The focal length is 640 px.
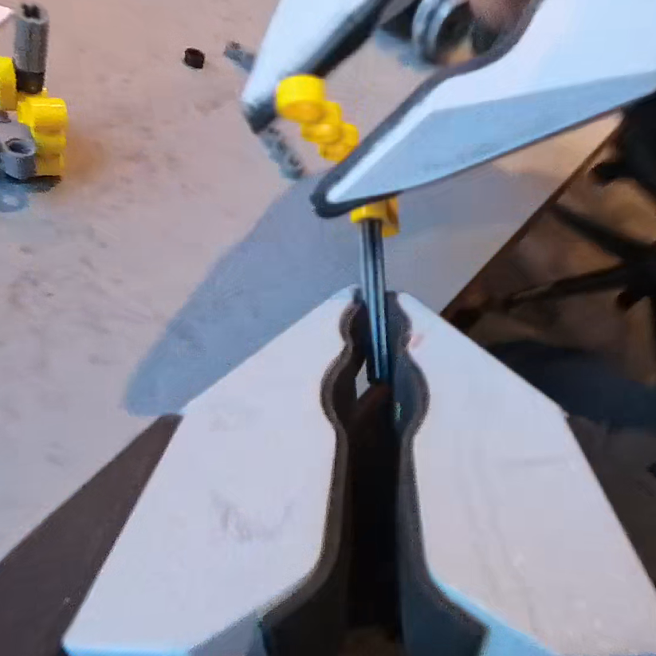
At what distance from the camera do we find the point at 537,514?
7.6 centimetres

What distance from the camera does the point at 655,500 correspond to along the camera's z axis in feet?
0.253

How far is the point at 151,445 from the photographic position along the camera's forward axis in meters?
0.092

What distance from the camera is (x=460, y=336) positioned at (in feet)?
0.366

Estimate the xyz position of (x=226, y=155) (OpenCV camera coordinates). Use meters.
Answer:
(-0.032, -0.056, 0.221)

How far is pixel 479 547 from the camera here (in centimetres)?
7.3

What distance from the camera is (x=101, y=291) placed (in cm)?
16.8

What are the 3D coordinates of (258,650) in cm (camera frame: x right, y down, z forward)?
(-0.7, 3.4, 6.6)

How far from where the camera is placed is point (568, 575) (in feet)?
0.225

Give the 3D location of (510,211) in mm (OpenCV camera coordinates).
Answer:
(77, -46, 261)

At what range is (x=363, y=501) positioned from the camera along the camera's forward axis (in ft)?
0.523

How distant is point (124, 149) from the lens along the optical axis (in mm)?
205
